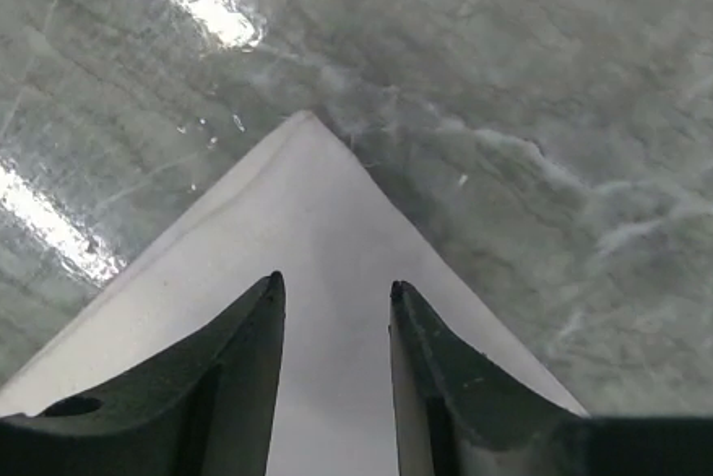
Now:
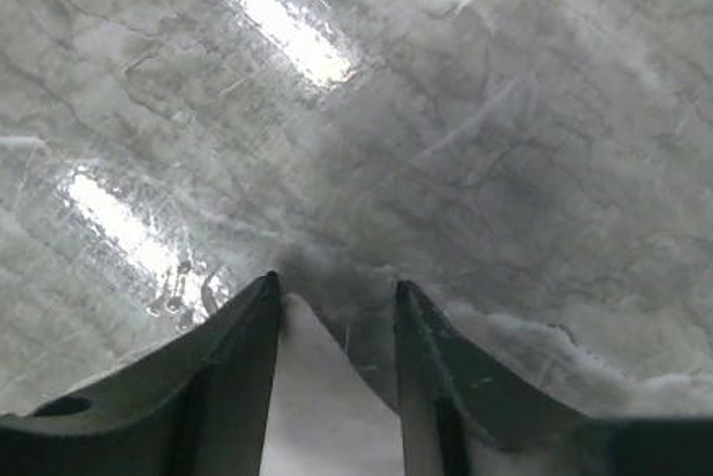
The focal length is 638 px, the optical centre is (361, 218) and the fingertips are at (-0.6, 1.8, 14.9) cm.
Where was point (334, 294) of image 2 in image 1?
[346, 112]
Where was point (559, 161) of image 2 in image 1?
out of view
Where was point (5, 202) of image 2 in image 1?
[35, 21]
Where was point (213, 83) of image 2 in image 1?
out of view
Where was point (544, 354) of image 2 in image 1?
[520, 165]
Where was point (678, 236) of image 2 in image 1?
[625, 64]
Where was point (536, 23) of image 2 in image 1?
out of view
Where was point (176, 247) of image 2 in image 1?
[204, 68]
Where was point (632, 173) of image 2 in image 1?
[591, 9]
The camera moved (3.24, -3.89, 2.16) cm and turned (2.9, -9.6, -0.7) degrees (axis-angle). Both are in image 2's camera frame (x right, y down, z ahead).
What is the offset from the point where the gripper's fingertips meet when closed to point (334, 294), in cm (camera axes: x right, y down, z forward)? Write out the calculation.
Same point in image 1: (346, 112)
Lens distortion: small
Corrected for the turn = (346, 112) rotated by (-2.9, 9.6, 0.7) degrees = (454, 145)
Parallax in y = 145 - 294 = -149 px
Pixels from centre = 145 - 218 = -73 px
Depth = (focal length * move down - pixels from centre * move ahead) / parallax = (638 * (-3.89) - (-73) * 2.16) / (-149) = (-2481.82 - (-157.68)) / (-149) = -2324.14 / (-149) = 15.6 cm
Right of the camera = (x - centre x) * depth / focal length = (334 - 361) * 15.6 / 638 = -0.7 cm
Down from the camera = (y - centre y) * depth / focal length = (294 - 218) * 15.6 / 638 = 1.9 cm
Offset = (right, down, depth) - fingertips = (-0.7, 1.9, 15.6) - (-0.6, 1.8, 14.9) = (-0.1, 0.1, 0.7) cm
Between the fingers? yes
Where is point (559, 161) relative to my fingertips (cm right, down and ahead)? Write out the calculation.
Same point in image 1: out of view, so can't triangulate
Depth by eye ~ 14.7 cm
Right of the camera = (x - centre x) * depth / focal length = (559 - 361) * 14.7 / 638 = 4.6 cm
Down from the camera = (y - centre y) * depth / focal length = (161 - 218) * 14.7 / 638 = -1.3 cm
Offset = (right, down, depth) - fingertips = (4.6, -1.3, 14.7) - (-0.6, 1.8, 14.9) = (5.2, -3.1, -0.2) cm
Between the fingers? no
